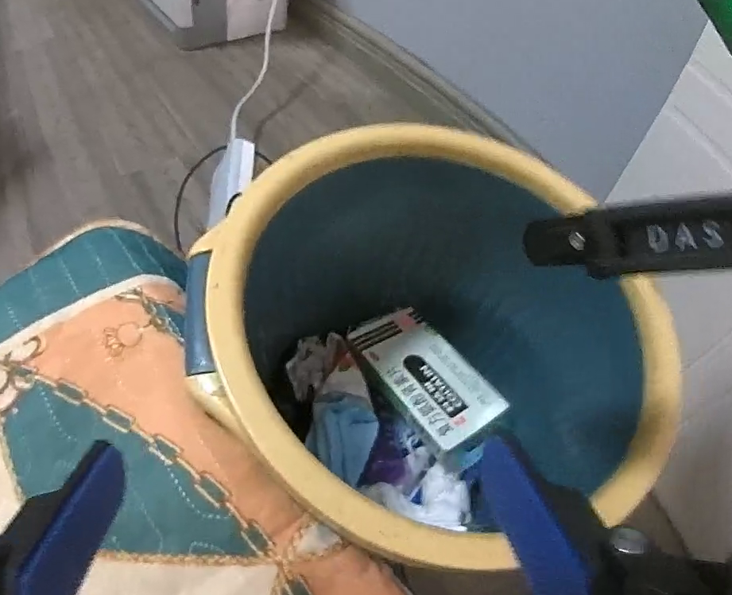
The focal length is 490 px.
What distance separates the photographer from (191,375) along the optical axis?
0.195 meters

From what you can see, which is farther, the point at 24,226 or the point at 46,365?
the point at 24,226

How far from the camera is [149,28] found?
2.867 feet

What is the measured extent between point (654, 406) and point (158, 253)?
29.9 cm

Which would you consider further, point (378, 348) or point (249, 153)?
point (249, 153)

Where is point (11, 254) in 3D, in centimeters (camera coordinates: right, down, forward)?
(-44.8, -5.9, 50.4)

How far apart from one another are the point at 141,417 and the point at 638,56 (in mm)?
605

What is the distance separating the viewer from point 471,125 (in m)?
0.721

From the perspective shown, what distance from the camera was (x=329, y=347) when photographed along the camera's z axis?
1.314 ft

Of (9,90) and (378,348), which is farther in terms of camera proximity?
(9,90)

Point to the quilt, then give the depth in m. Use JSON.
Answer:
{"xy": [146, 581], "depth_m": 0.161}

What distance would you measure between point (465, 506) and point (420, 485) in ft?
0.129

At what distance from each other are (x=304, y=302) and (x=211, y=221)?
25.6cm

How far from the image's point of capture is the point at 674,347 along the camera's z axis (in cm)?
24.1

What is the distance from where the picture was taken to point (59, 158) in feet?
2.001

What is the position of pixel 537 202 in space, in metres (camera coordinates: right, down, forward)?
(0.117, -0.064, 0.314)

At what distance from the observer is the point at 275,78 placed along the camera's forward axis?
2.616ft

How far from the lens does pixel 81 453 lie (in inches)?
7.34
